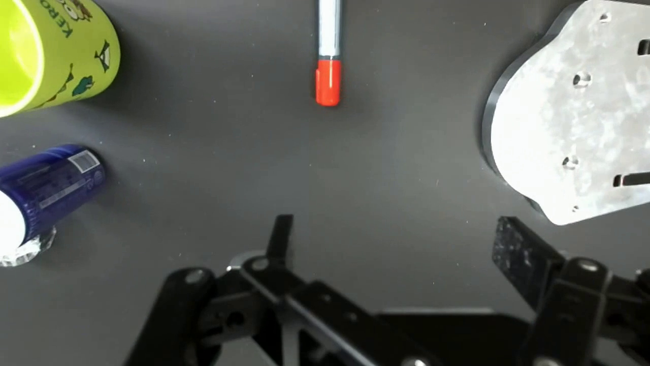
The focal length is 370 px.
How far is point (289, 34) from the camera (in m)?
0.303
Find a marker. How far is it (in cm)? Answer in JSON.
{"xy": [328, 72], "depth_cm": 29.8}
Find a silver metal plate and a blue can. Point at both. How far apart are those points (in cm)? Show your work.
Silver metal plate: pixel (567, 116), depth: about 31.4 cm
Blue can: pixel (53, 181), depth: about 27.1 cm
Gap in the image plane: about 40.6 cm
Depth gap = 31.4 - 27.1 = 4.3 cm
Distance = sqrt(gap in the image plane^2 + depth gap^2) = sqrt(40.6^2 + 4.3^2) = 40.8 cm
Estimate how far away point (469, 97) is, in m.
0.325
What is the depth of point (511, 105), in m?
0.309
